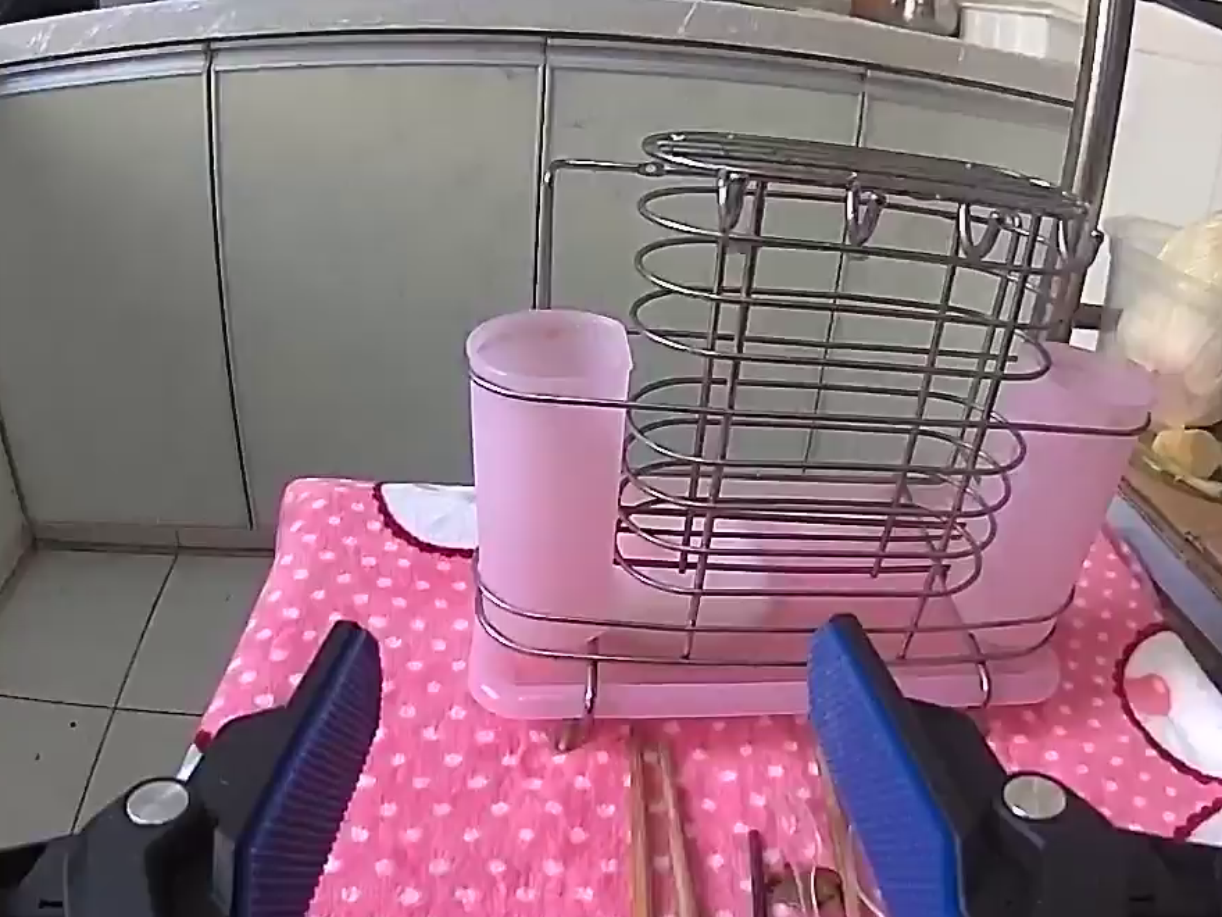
the pink cup at (x=549, y=374) width: 5.5 cm
3D distance between the wooden chopstick at (x=679, y=857) and the pink cup at (x=549, y=374): 18.7 cm
the pink cup at (x=549, y=374) tip-to-tip length: 13.9 cm
